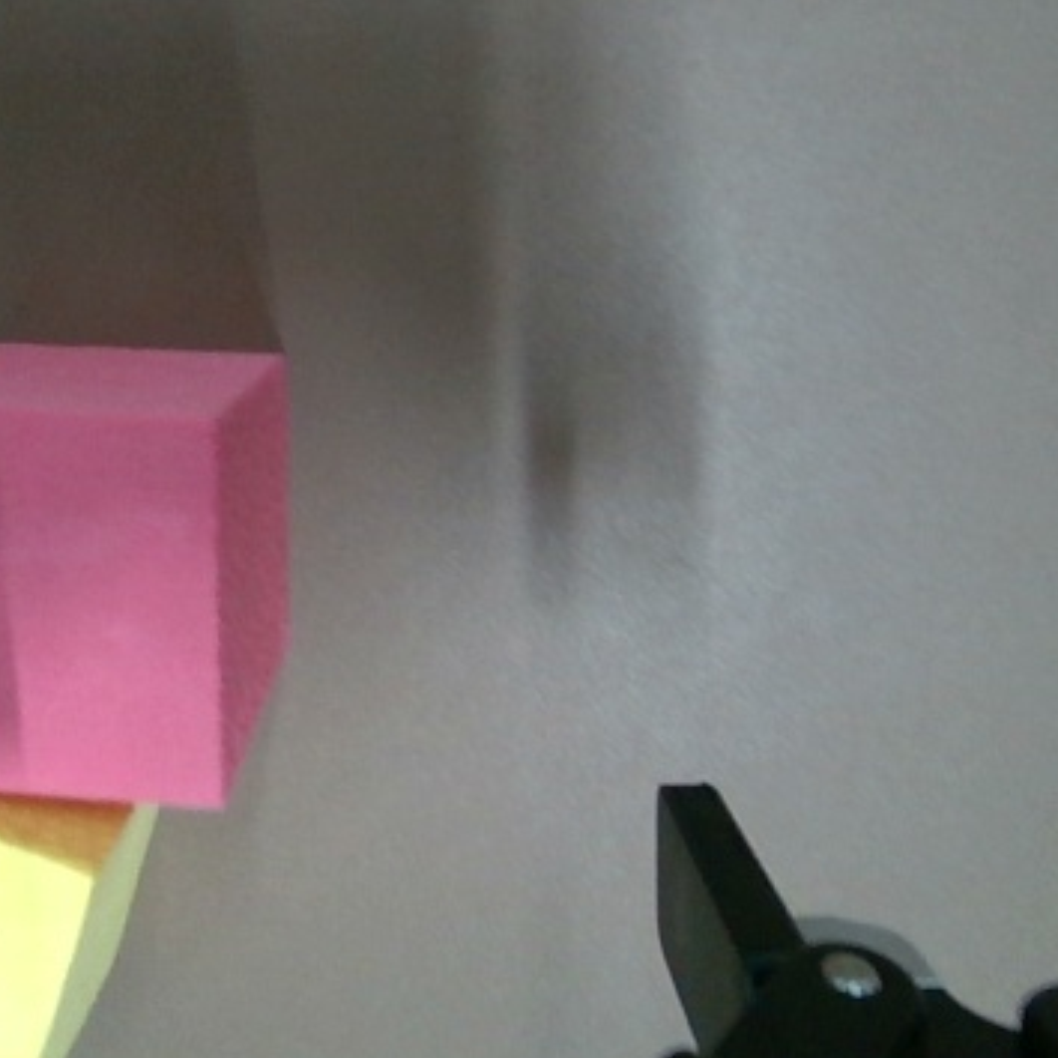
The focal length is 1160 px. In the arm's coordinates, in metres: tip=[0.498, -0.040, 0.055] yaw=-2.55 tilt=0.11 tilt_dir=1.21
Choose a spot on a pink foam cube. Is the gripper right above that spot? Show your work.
Pink foam cube: pixel (49, 575)
Going straight down, the gripper lands at: (367, 632)
Error right in the image ≈ -0.039 m
Error up in the image ≈ 0.031 m
Image right, in the arm's axes = (cos(yaw), sin(yaw)) = (cos(-2.55), sin(-2.55)) = (-0.830, -0.558)
Image up, in the arm's axes = (-sin(yaw), cos(yaw)) = (0.558, -0.830)
Move = error right · image right + error up · image up = -0.039 · (-0.830, -0.558) + 0.031 · (0.558, -0.830) = (0.050, -0.004) m
Target = tip + move = (0.498, -0.040) + (0.050, -0.004) = (0.548, -0.044) m
Length of the move = √(0.050² + (-0.004)²) = 0.050 m
Lined up (within 0.02 m)? 0.050 ≥ 0.02, so no
